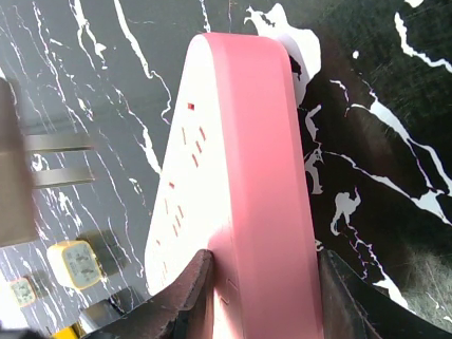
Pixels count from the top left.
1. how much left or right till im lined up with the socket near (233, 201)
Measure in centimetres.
1.1 left
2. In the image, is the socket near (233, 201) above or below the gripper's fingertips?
above
